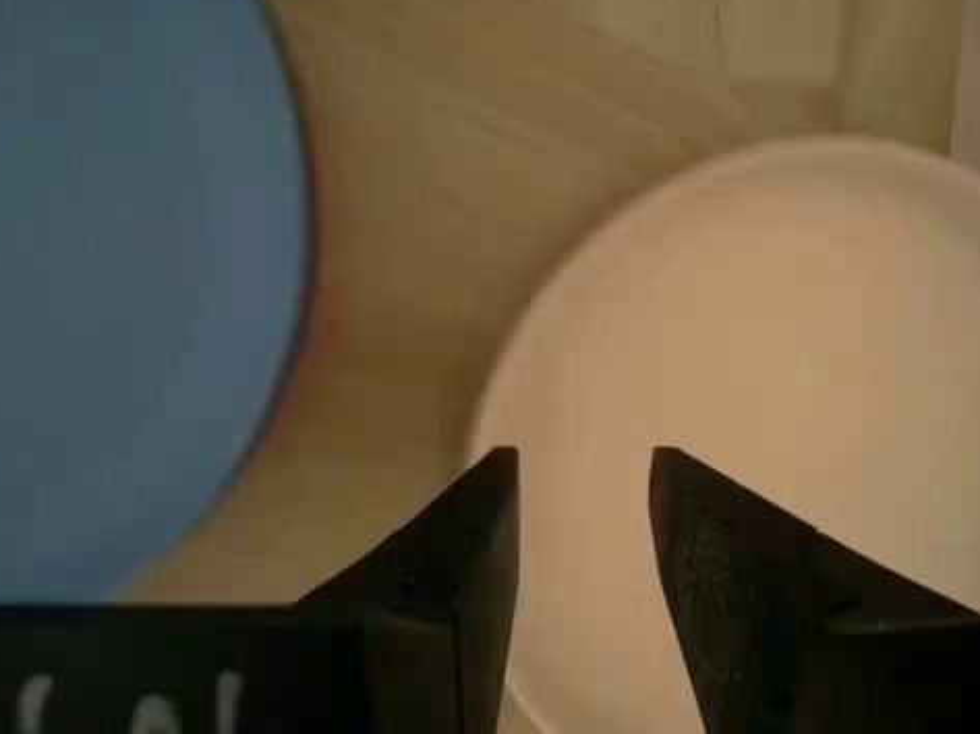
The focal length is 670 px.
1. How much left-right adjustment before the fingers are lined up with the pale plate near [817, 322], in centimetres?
7 right
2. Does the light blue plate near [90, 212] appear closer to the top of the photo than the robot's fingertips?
yes
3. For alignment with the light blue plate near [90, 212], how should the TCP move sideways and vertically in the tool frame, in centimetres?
12 left / 4 up
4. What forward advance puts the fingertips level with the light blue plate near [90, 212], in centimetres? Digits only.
7
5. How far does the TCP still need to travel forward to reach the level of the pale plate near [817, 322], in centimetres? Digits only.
10
